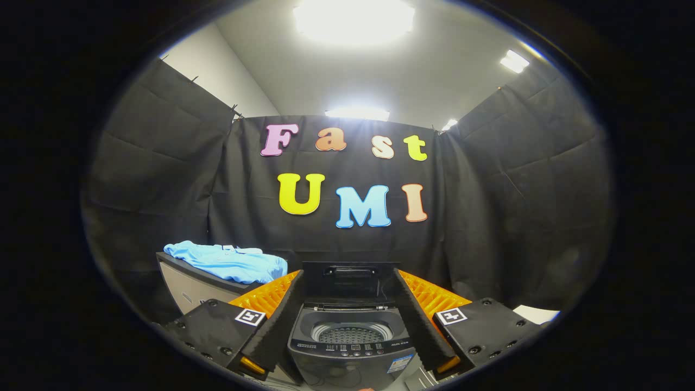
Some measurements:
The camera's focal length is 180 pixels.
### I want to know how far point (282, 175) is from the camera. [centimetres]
~114.3cm

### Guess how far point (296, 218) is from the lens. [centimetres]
~109.5cm

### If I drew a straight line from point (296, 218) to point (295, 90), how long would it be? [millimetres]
~2642mm

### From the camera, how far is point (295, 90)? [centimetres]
~231.0cm

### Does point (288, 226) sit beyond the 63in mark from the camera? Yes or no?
No

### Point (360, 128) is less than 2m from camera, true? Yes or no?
Yes

